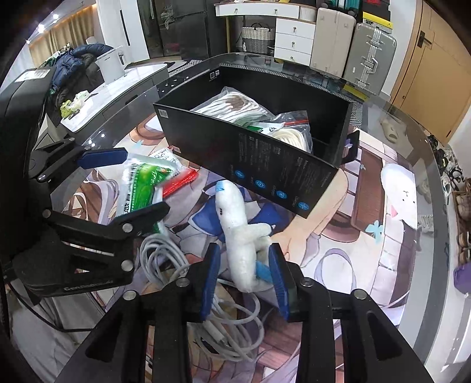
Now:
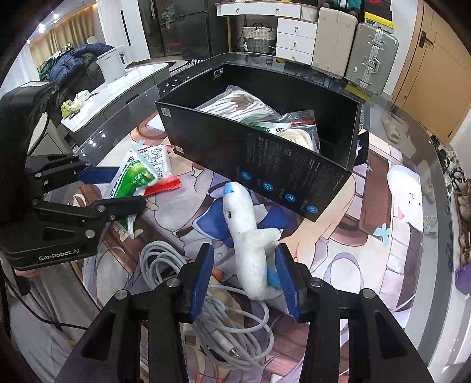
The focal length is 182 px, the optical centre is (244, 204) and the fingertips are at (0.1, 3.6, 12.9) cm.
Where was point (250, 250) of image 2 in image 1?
[239, 245]
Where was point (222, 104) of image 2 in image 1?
[218, 105]
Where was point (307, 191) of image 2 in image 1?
[297, 188]
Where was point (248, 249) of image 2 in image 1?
[237, 244]
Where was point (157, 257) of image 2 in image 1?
[156, 249]
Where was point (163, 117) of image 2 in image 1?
[160, 118]
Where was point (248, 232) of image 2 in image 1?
[238, 227]
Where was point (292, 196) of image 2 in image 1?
[283, 193]
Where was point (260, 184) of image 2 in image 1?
[253, 182]
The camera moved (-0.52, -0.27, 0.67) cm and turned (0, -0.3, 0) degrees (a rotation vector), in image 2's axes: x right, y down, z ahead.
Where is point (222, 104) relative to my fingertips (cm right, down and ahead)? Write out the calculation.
Same point in image 1: (218, 105)
Lens distortion: too large to triangulate
Depth by eye ≈ 17.0 cm
Right of the camera ≈ -2.3 cm
Down from the camera ≈ -10.5 cm
Offset = (right, down, depth) - fingertips = (-2.3, -10.5, 17.0) - (0.1, 3.6, 12.9) = (-2.4, -14.1, 4.1) cm
Would closing now pinch that exact spot? no
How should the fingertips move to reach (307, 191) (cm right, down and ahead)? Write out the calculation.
Same point in image 1: (297, 188)
Lens distortion: small
With the camera's turn undone = (297, 188) rotated by (0, 0.3, 0) degrees = (298, 188)
Shift in x = 298 - 307 = -9 px, too small to triangulate
Depth by eye ≈ 12.9 cm
Right of the camera ≈ 4.7 cm
Down from the camera ≈ -1.0 cm
Offset = (right, down, depth) - fingertips = (4.7, -1.0, 12.9) - (0.1, 3.6, 12.9) = (4.6, -4.6, 0.0) cm
Would closing now pinch that exact spot? no
